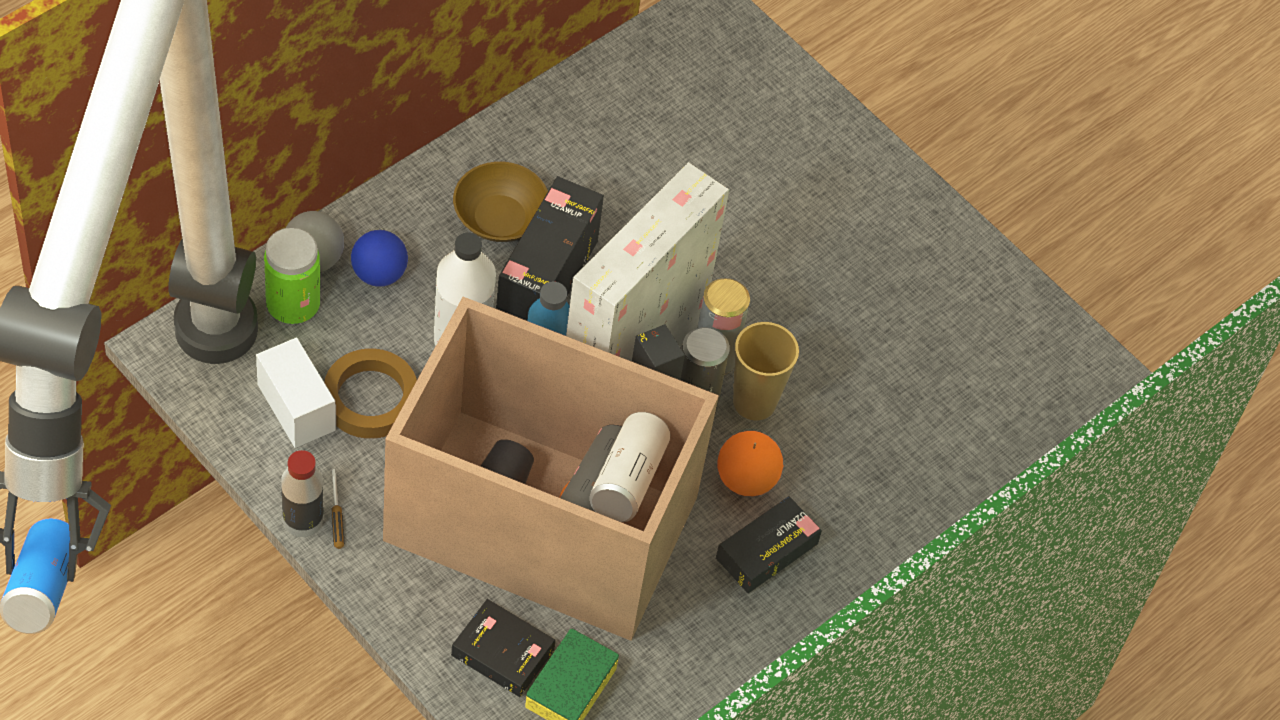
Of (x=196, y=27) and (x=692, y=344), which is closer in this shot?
(x=196, y=27)

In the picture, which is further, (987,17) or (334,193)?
(987,17)

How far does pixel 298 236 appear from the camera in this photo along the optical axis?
3188 mm

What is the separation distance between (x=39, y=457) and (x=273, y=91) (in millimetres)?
845

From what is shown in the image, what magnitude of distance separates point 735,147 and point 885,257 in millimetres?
238

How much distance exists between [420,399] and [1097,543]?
2.663 ft

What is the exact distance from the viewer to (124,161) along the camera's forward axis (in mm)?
2593

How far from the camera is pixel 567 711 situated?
9.797ft

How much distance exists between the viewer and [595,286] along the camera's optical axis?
3.00m

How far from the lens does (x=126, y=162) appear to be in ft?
8.51

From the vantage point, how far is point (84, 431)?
3620 millimetres

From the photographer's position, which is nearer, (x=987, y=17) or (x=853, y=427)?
(x=853, y=427)

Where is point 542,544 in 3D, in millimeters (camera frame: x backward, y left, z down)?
(-2981, 104, 197)

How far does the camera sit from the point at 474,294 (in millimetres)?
3142

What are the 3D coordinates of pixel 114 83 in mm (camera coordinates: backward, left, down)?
(-2582, 486, -256)

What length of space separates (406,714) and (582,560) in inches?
35.72

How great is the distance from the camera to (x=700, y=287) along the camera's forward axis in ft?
10.55
